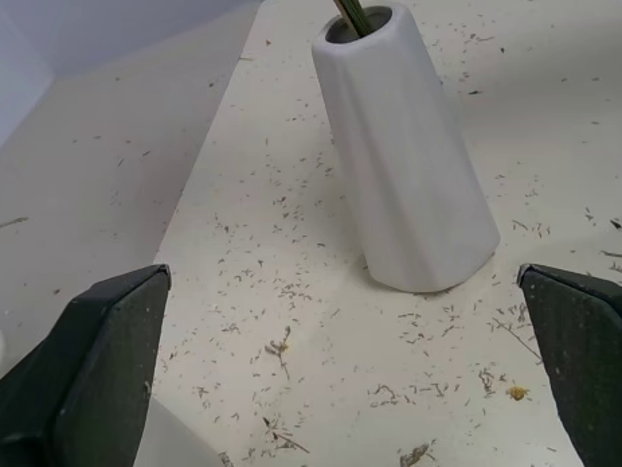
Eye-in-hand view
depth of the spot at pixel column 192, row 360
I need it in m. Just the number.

0.317

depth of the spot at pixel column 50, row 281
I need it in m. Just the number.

0.443

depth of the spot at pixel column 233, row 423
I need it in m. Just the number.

0.275

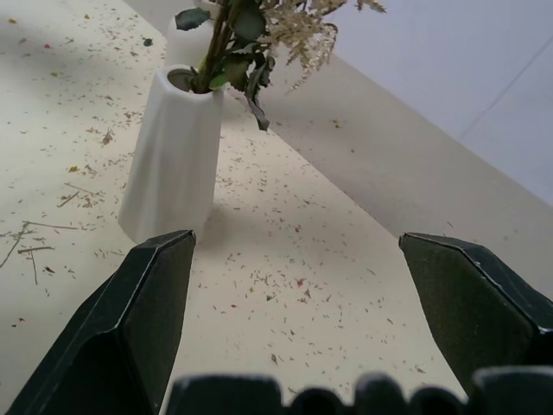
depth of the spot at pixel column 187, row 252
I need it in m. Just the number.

0.100

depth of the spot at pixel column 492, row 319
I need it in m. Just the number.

0.066

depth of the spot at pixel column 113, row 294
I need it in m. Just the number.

0.065

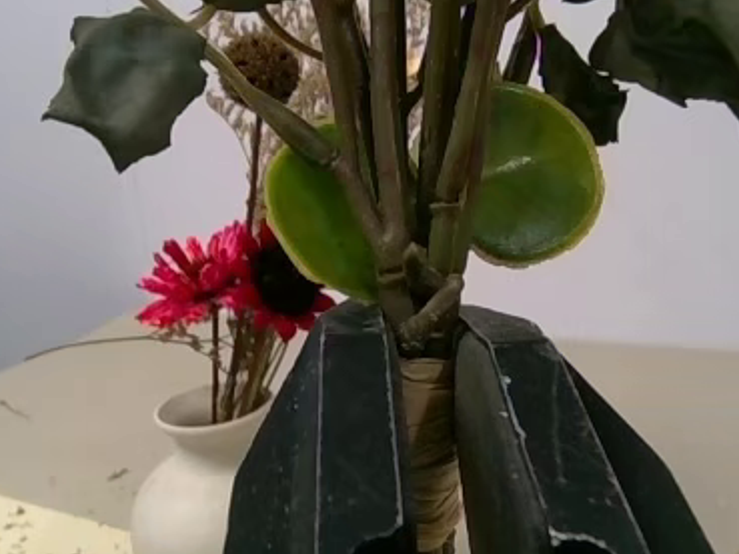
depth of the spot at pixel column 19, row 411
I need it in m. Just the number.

0.679

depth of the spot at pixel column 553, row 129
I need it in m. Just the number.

0.105

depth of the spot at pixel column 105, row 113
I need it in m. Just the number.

0.107

